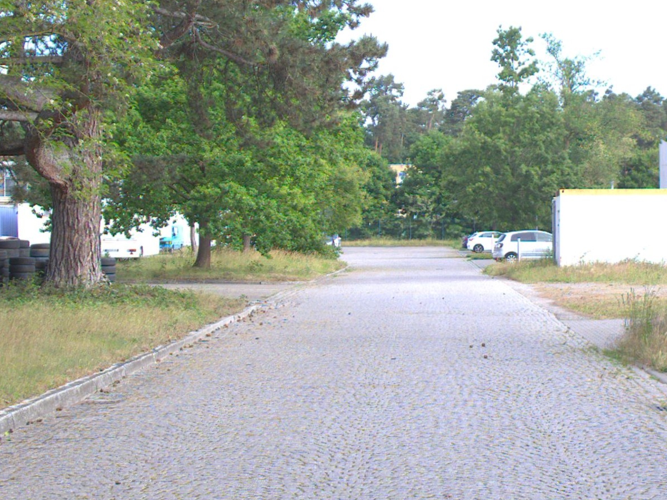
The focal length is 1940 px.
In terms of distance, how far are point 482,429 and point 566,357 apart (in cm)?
952

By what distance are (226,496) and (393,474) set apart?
1.40 meters

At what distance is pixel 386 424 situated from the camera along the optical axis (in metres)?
15.6

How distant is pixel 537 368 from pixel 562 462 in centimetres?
947

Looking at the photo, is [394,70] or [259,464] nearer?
[259,464]

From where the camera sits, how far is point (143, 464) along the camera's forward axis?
13.2 meters

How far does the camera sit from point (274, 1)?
28859 mm

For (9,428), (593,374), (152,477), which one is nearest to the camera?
(152,477)

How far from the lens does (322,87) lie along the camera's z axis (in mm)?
39272

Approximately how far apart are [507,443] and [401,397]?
416 centimetres

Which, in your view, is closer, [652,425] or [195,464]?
[195,464]

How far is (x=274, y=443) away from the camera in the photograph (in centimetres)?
1426

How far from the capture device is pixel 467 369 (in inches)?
864

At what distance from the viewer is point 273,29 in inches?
1129

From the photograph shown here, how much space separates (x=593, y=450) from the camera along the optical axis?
14080 mm

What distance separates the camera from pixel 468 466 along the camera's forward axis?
12.9 m

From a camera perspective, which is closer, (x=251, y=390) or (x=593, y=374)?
(x=251, y=390)

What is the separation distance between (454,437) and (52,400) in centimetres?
436

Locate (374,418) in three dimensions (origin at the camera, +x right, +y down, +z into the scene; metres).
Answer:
(0.34, 1.40, 16.18)

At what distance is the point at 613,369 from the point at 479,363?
159cm

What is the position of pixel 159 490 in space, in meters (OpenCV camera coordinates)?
(-1.06, 1.46, 11.85)

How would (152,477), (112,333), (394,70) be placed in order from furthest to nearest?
(394,70) → (112,333) → (152,477)

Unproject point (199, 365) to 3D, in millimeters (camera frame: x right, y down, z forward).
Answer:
(-1634, 1400, 23687)
